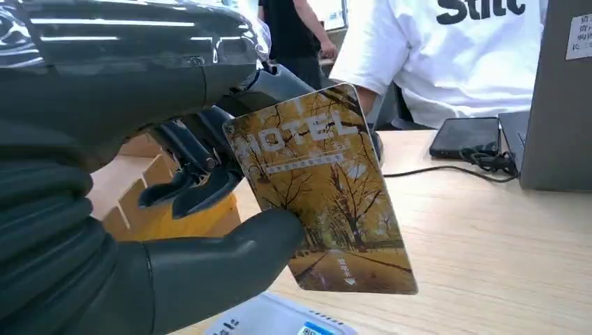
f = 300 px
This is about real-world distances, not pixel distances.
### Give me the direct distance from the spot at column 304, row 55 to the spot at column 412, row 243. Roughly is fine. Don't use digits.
one hundred eighty-seven centimetres

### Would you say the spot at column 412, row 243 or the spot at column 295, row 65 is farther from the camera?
the spot at column 295, row 65

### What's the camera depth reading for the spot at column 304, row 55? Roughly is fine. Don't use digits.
one hundred ninety-five centimetres

